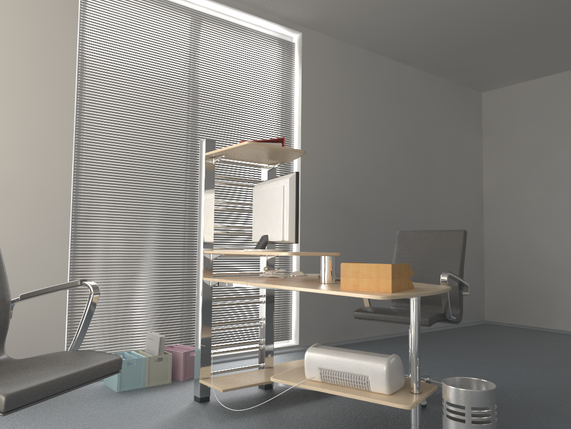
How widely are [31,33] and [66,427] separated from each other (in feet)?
7.94

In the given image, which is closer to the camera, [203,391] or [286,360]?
[203,391]

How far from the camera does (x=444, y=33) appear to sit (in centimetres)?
485

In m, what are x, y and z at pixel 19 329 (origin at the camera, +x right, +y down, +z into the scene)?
(-1.66, 0.72, 3.14)

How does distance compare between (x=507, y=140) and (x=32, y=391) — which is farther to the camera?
(x=507, y=140)

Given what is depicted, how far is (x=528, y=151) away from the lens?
20.1 ft

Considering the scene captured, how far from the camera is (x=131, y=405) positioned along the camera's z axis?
288 centimetres

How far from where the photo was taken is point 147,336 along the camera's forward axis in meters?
3.51

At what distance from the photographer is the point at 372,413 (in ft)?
9.18

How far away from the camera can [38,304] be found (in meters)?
3.22

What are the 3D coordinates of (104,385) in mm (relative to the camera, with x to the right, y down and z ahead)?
(-1185, 1120, 3299)

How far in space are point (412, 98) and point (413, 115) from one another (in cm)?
19

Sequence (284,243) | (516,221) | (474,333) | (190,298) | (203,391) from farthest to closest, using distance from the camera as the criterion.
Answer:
(516,221)
(474,333)
(190,298)
(203,391)
(284,243)

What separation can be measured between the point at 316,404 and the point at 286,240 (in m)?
1.04

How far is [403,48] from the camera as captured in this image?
523 centimetres

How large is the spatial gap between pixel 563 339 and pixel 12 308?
5270mm

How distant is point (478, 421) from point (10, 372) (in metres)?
1.78

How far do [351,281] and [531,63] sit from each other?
467cm

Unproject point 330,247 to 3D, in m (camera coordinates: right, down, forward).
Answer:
(0.44, 0.32, 4.82)

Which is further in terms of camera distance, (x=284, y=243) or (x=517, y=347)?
(x=517, y=347)

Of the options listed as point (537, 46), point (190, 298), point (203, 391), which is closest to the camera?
point (203, 391)

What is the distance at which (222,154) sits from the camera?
298 centimetres

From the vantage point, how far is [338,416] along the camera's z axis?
8.97ft
